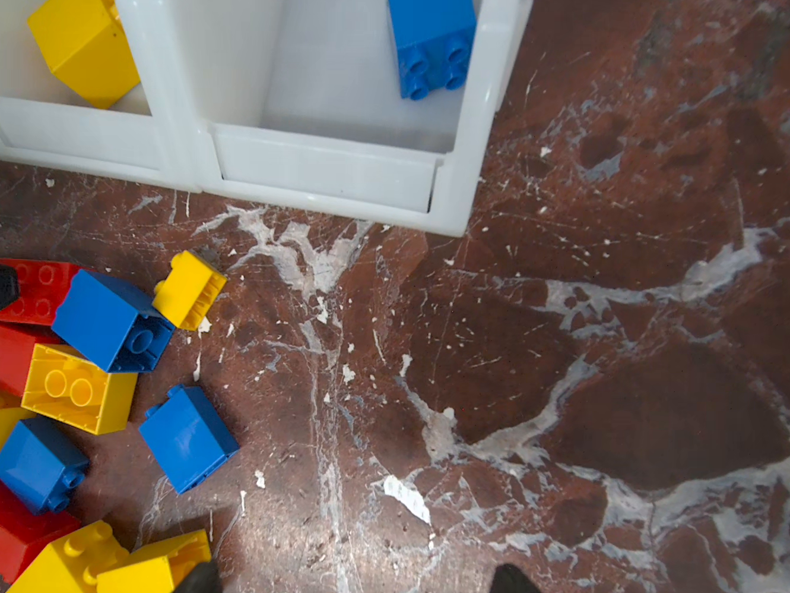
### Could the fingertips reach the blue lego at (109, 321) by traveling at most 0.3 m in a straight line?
Yes

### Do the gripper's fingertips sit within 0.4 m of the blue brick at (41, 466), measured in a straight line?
Yes

